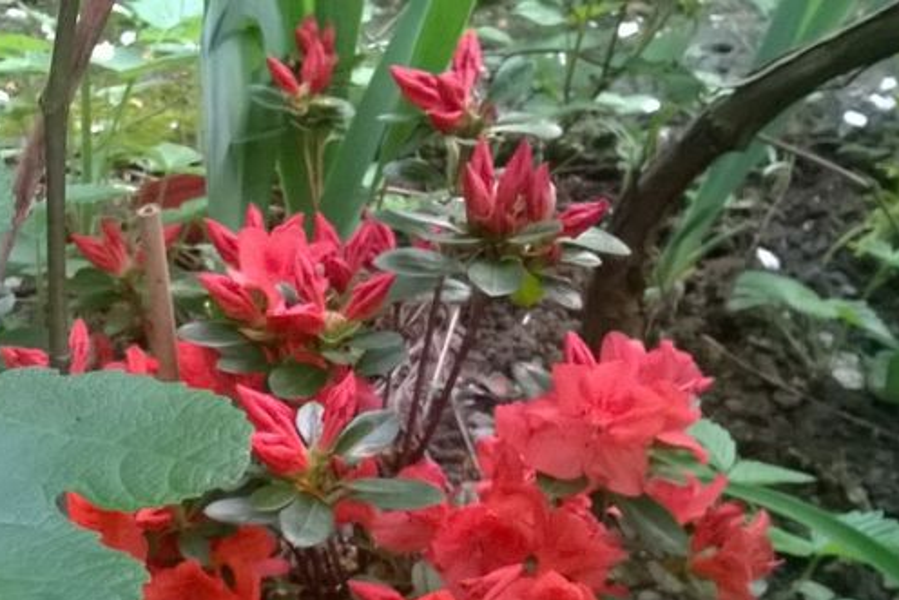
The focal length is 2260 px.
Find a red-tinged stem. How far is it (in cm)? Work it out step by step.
Pixel: (448, 383)
Edges: (414, 463), (484, 296)
Apparent span = sqrt((484 - 414)^2 + (463 - 296)^2) = 181 px
True span ≈ 6.5 cm
Depth = focal length * true span / apparent span = 2260 * 6.5 / 181 = 81.2 cm
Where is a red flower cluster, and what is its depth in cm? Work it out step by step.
Pixel: (606, 414)
Edges: (502, 448), (707, 379)
Apparent span = sqrt((707 - 502)^2 + (448 - 379)^2) = 216 px
True span ≈ 6.8 cm
Depth = focal length * true span / apparent span = 2260 * 6.8 / 216 = 71.1 cm
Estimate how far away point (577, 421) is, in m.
0.71
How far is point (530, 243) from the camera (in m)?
0.73
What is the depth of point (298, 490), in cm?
70.5
